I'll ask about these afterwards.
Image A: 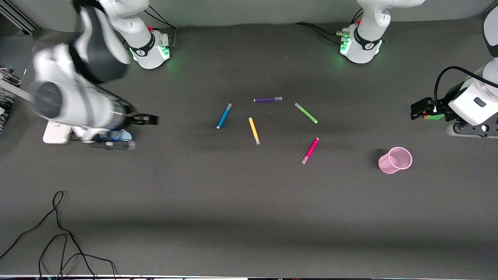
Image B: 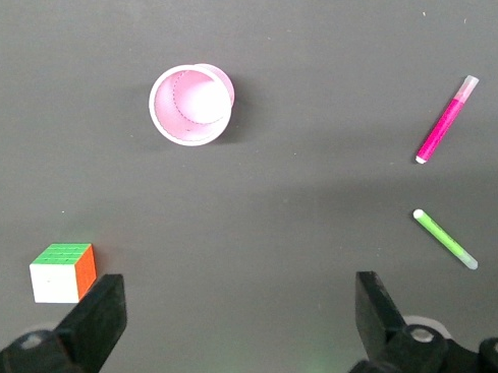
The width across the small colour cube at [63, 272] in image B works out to 9.0 cm.
